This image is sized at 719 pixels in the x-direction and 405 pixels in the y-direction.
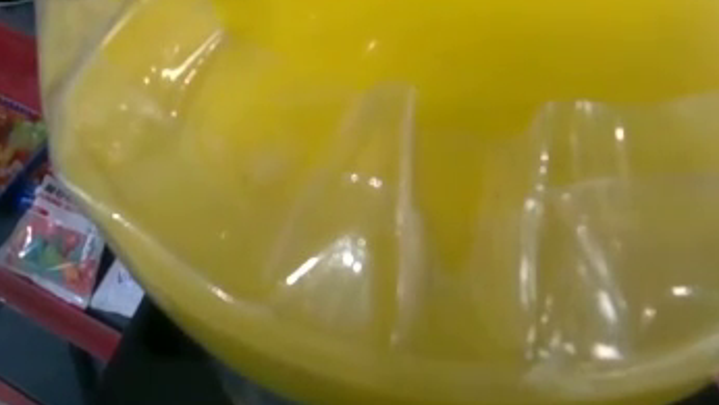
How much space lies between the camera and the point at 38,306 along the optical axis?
2.384 ft

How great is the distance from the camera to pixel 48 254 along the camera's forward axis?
725 millimetres

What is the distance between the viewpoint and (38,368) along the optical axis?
42.43 inches

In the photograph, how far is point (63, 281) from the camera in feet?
2.35

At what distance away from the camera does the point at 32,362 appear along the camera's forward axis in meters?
1.08

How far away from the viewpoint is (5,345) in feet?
3.60

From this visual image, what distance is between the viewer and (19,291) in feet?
2.39

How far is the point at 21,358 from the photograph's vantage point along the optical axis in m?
1.08
